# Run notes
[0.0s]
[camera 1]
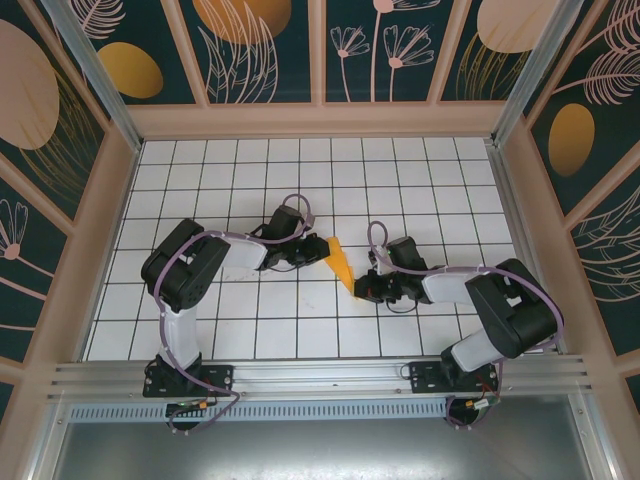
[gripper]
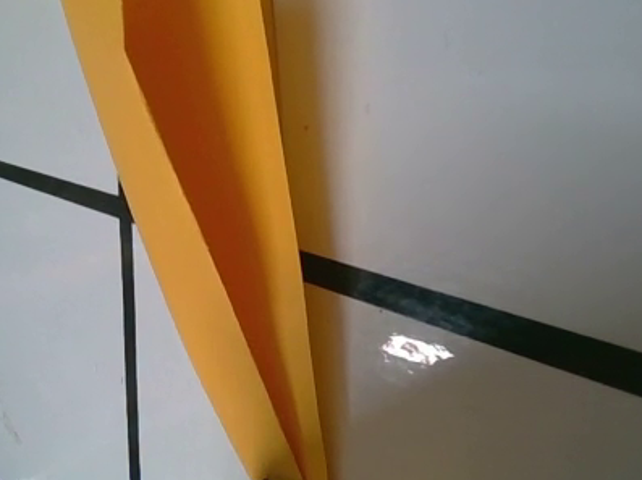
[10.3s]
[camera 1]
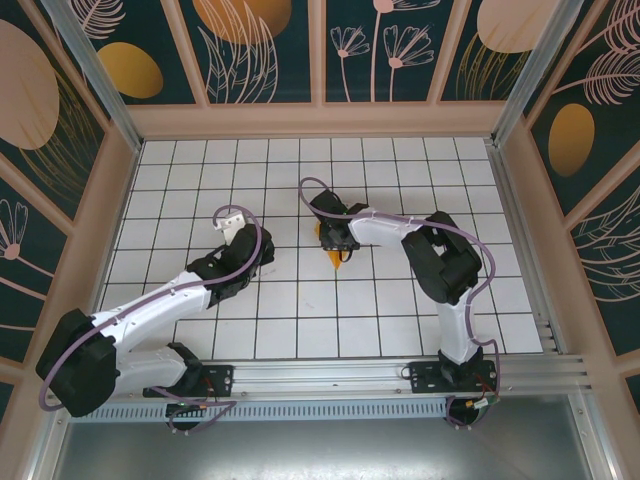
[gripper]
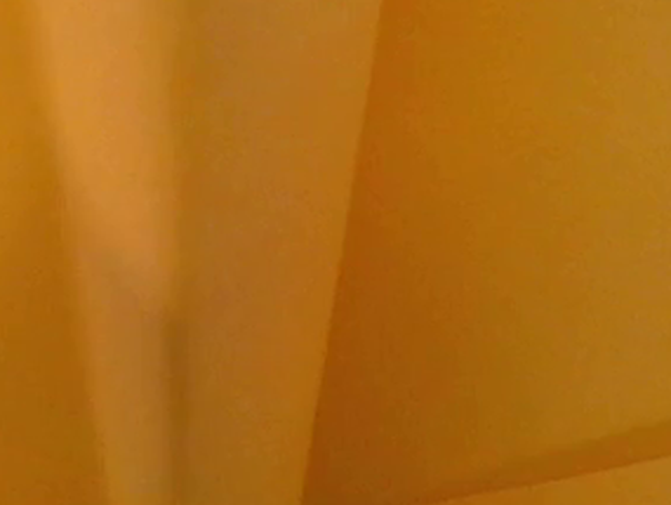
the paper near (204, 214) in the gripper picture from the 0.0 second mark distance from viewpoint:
8.1 centimeters.
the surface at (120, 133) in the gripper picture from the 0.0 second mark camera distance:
8.5 centimeters.
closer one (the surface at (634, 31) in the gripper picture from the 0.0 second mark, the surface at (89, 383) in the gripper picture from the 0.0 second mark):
The surface at (634, 31) in the gripper picture from the 0.0 second mark.
